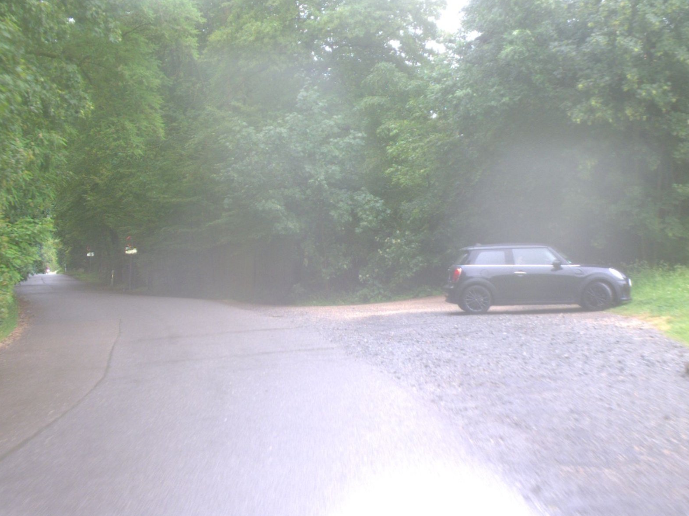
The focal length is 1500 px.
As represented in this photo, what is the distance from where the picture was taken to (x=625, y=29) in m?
34.3

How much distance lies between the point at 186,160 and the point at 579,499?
154ft

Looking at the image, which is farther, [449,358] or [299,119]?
[299,119]

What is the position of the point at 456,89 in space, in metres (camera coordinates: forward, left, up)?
(37.78, -2.83, 4.22)

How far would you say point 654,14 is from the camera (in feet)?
113

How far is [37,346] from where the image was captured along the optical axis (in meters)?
27.1

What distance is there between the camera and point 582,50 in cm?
3521

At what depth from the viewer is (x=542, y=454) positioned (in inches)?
419

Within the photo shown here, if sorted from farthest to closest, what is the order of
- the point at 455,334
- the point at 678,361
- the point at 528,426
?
the point at 455,334 → the point at 678,361 → the point at 528,426

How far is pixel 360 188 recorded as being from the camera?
4461 centimetres

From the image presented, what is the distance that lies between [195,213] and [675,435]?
46.2 m

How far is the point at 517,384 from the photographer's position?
51.4 ft

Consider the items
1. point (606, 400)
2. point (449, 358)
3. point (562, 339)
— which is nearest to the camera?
point (606, 400)

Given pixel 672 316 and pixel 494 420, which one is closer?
pixel 494 420

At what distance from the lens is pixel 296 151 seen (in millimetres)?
42462

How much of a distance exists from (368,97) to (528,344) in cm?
2641

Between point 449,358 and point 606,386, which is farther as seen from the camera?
point 449,358

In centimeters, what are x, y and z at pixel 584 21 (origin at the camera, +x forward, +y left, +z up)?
(3625, -581, 570)

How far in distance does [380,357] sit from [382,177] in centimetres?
2392

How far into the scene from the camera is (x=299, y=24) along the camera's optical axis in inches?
1842

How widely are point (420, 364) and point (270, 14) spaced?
30.3 metres

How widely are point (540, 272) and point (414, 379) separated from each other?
14.0 metres

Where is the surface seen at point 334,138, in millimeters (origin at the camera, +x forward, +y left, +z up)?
(42168, 275, 3348)
